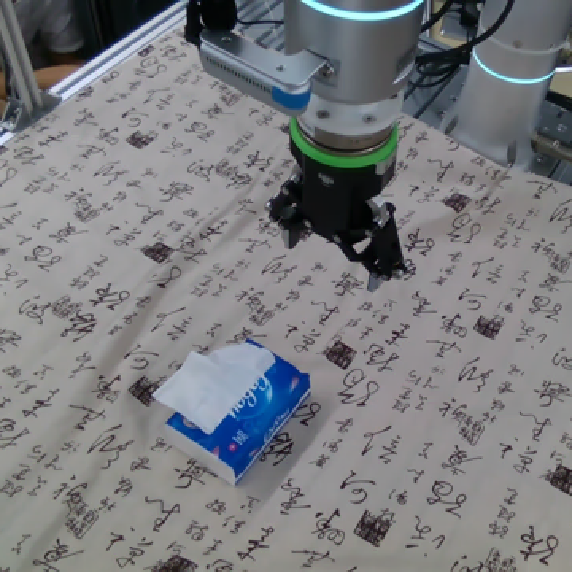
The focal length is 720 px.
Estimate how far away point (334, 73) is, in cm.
50.2
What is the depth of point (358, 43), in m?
0.483
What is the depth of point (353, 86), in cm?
50.9
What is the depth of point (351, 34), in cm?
47.5
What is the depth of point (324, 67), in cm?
50.0
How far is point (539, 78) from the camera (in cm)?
102.0
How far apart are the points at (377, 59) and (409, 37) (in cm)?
2.8
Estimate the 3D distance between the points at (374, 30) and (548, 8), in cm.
52.9
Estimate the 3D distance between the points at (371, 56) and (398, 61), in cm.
2.5
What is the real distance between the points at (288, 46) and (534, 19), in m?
0.530
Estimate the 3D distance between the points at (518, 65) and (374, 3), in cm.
58.6
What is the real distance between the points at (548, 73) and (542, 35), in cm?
7.8
